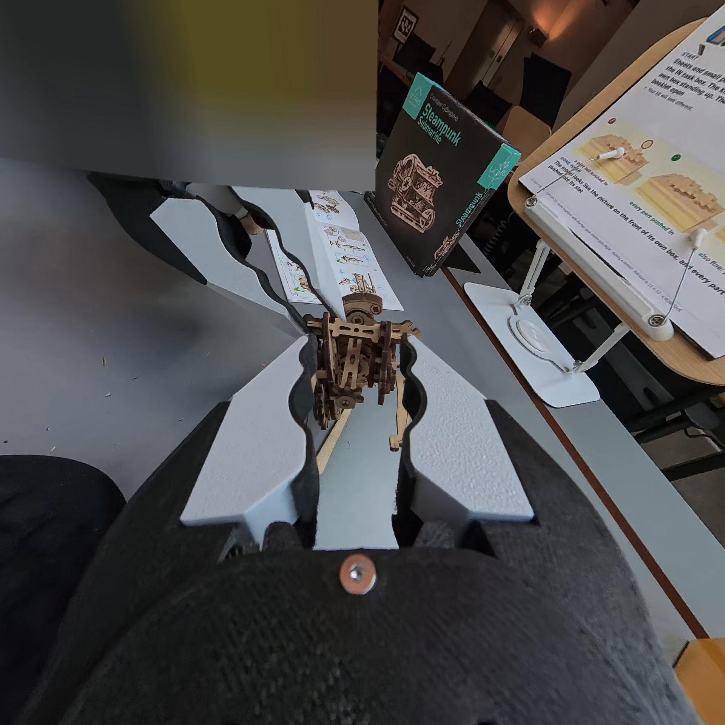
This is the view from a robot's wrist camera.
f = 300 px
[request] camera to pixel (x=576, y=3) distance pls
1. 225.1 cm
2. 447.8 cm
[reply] 2.
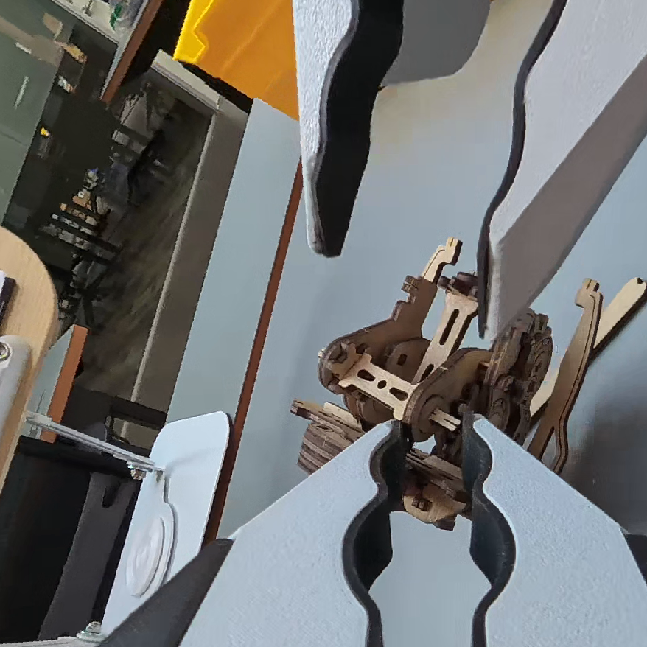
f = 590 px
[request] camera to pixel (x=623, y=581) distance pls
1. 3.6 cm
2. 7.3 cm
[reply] 2.
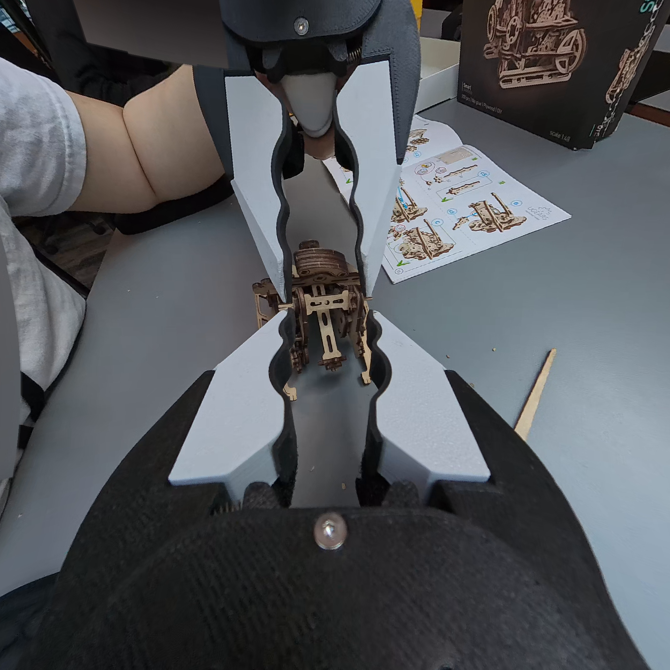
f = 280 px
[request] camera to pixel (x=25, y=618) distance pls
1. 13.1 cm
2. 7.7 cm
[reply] 1.
